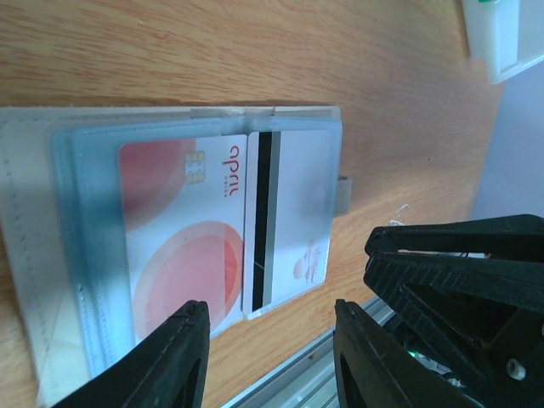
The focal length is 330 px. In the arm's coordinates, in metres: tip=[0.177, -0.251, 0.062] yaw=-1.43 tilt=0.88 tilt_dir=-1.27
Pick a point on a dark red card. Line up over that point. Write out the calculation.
Dark red card: at (183, 246)
Where the gripper would land: (180, 267)
Offset right in the image ≈ 0.002 m
Offset up in the image ≈ 0.008 m
Image right, in the arm's axes = (cos(yaw), sin(yaw)) = (cos(-1.43), sin(-1.43)) = (0.140, -0.990)
Image up, in the arm's axes = (-sin(yaw), cos(yaw)) = (0.990, 0.140)
Move = offset right × image right + offset up × image up = 0.002 × (0.140, -0.990) + 0.008 × (0.990, 0.140) = (0.008, -0.001) m
Goal = tip + move = (0.177, -0.251) + (0.008, -0.001) = (0.185, -0.252) m
Length of the move = √(0.008² + (-0.001)²) = 0.008 m
Lined up already (within 0.02 m)? 0.008 < 0.02, so yes
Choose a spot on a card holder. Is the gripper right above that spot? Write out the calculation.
Card holder: at (25, 221)
Where the gripper would land: (180, 267)
Offset right in the image ≈ -0.041 m
Offset up in the image ≈ 0.030 m
Image right, in the arm's axes = (cos(yaw), sin(yaw)) = (cos(-1.43), sin(-1.43)) = (0.140, -0.990)
Image up, in the arm's axes = (-sin(yaw), cos(yaw)) = (0.990, 0.140)
Move = offset right × image right + offset up × image up = -0.041 × (0.140, -0.990) + 0.030 × (0.990, 0.140) = (0.024, 0.045) m
Goal = tip + move = (0.177, -0.251) + (0.024, 0.045) = (0.201, -0.206) m
Length of the move = √(0.024² + 0.045²) = 0.051 m
Lined up (within 0.02 m)? 0.051 ≥ 0.02, so no
